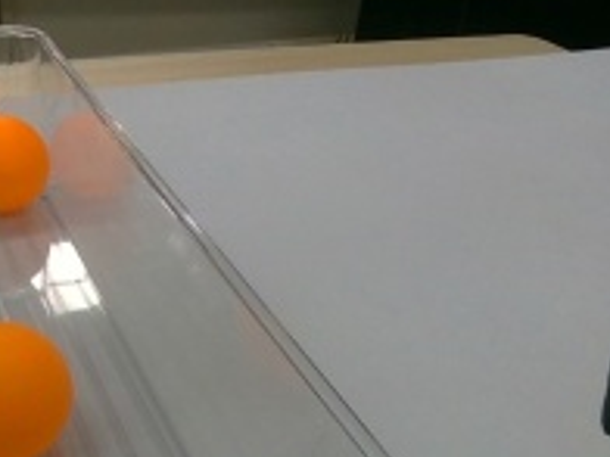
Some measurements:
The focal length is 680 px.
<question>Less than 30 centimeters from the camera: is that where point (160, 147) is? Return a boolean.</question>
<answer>false</answer>
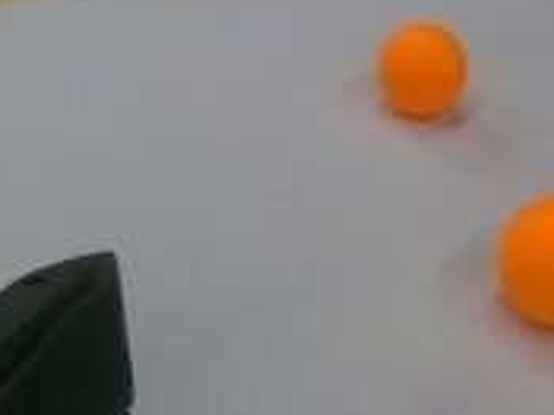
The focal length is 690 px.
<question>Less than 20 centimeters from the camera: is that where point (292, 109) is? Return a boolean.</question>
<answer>false</answer>
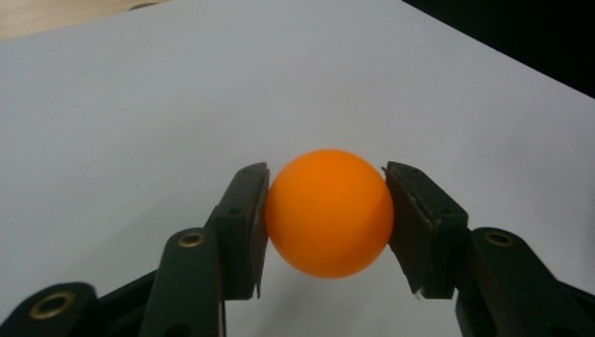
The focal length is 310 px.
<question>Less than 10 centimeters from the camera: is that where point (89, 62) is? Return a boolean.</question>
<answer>false</answer>
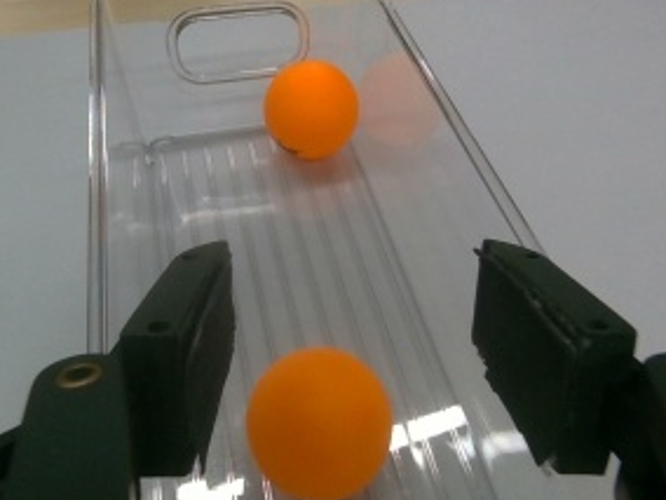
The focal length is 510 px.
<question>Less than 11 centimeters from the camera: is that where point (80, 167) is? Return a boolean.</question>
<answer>false</answer>
